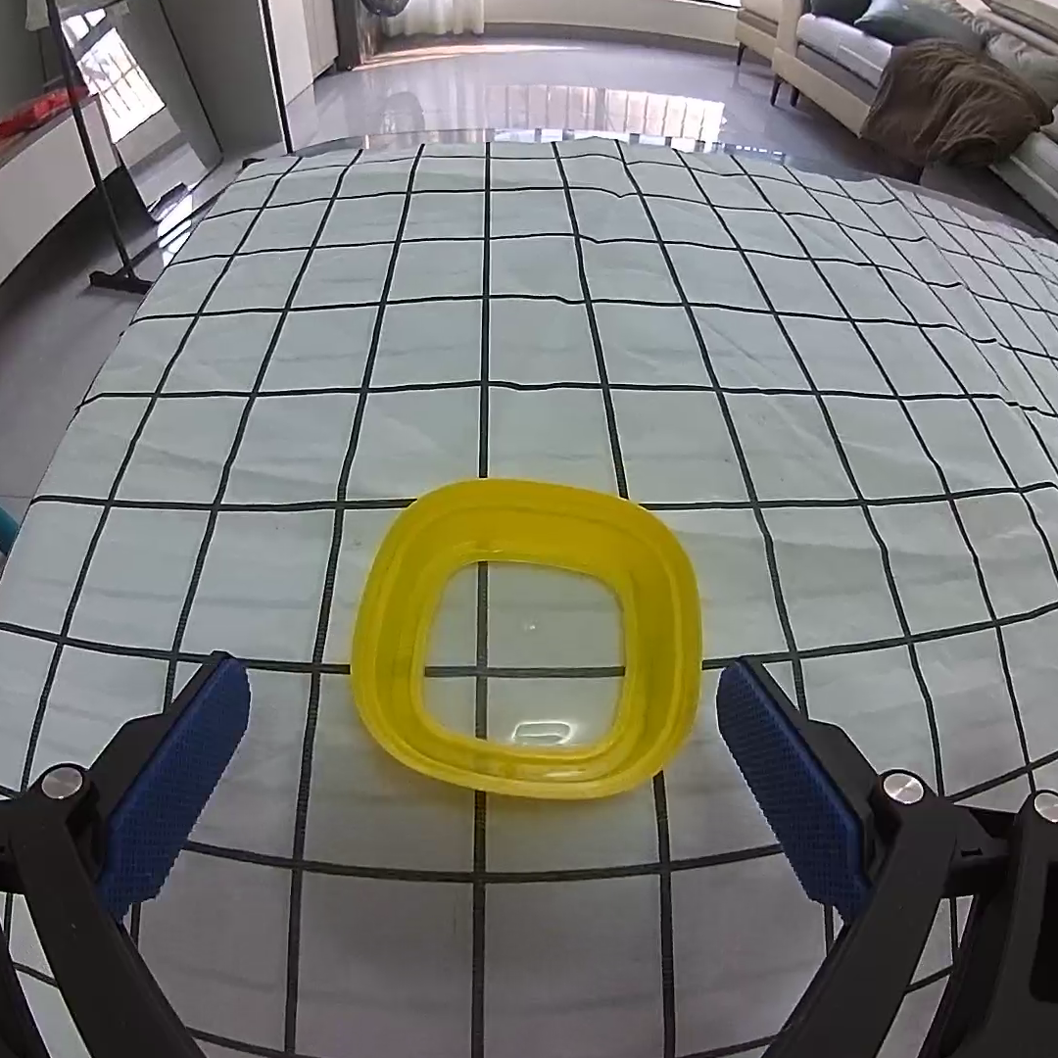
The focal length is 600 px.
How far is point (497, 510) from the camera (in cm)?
14.3
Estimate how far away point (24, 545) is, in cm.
15.1
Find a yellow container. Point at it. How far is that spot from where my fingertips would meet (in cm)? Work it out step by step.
Where the fingertips would meet: at (483, 647), depth ~ 13.1 cm
Yellow container: at (492, 519), depth ~ 14.4 cm
Ahead = object depth - fingertip depth = 14.4 - 13.1 = 1.3 cm
Right of the fingertips ~ 0.2 cm
Down from the fingertips ~ -2.8 cm
Total distance = sqrt(ahead**2 + right**2 + down**2) = sqrt(1.3**2 + 0.2**2 + (-2.8)**2) = 3.1 cm
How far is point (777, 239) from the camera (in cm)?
25.0
